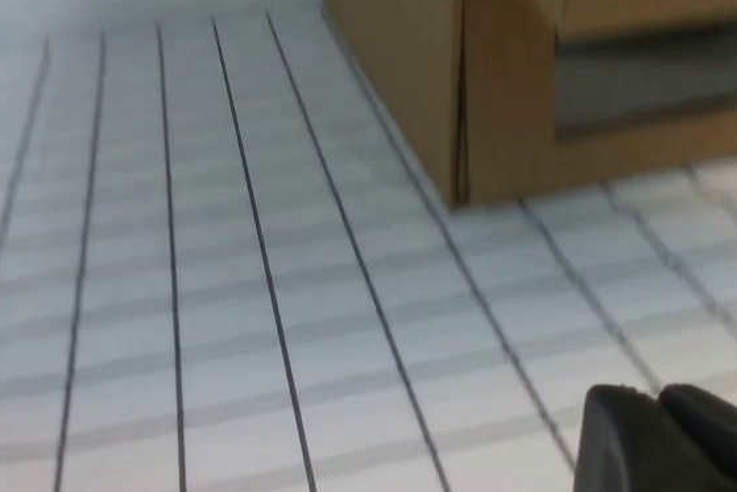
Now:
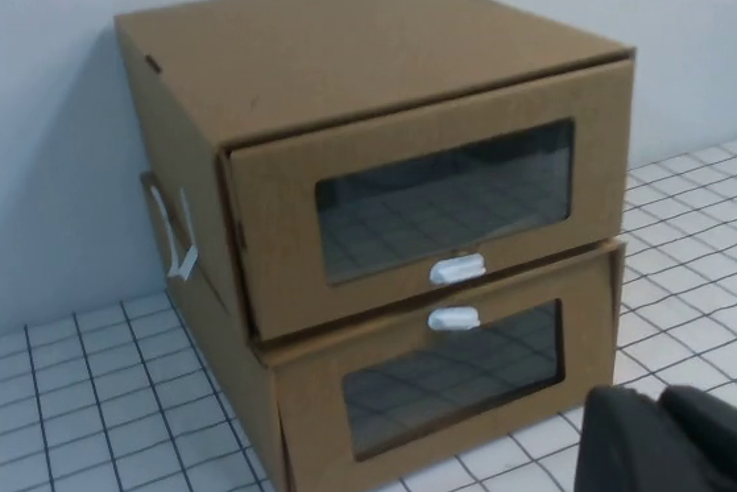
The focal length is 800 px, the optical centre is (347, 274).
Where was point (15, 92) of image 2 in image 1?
out of view
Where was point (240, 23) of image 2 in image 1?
out of view
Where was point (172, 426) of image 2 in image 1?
[312, 121]
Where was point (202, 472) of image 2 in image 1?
[344, 163]
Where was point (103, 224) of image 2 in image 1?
out of view
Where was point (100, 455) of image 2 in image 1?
[226, 138]
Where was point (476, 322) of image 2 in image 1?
out of view
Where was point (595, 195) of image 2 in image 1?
out of view
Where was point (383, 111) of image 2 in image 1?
out of view
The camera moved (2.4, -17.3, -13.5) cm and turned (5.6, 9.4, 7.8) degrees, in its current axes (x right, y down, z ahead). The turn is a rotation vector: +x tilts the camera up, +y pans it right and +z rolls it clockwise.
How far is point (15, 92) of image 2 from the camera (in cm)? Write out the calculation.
In image 1: out of view, so can't triangulate
Depth by eye ≈ 73.6 cm
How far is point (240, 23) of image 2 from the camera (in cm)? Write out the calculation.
In image 1: out of view, so can't triangulate
Depth by eye ≈ 66.1 cm
